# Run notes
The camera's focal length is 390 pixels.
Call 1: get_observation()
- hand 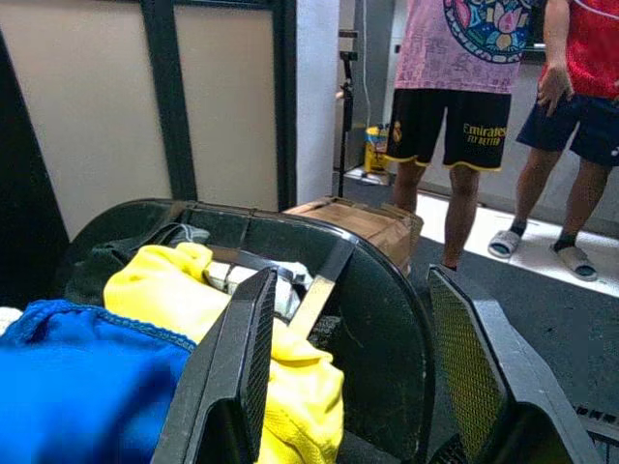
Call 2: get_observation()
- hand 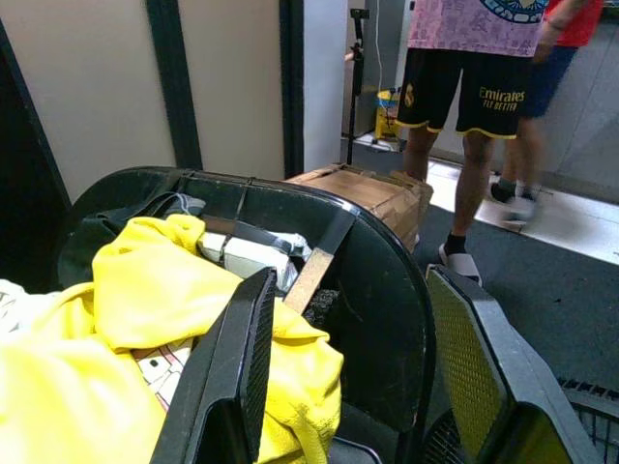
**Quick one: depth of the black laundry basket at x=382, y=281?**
12.8 inches.

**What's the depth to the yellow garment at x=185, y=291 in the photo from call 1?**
10.2 inches.

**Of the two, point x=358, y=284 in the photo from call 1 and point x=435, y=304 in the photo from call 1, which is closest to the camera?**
Point x=435, y=304 in the photo from call 1.

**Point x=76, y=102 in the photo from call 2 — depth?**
27.4 inches.

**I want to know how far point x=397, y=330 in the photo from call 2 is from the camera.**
12.8 inches.

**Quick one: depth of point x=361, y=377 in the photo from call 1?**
13.6 inches.

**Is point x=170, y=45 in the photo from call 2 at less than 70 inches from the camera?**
Yes.

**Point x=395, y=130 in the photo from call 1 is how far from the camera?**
45.6 inches.

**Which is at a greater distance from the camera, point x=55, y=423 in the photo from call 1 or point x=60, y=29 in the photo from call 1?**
Point x=60, y=29 in the photo from call 1.

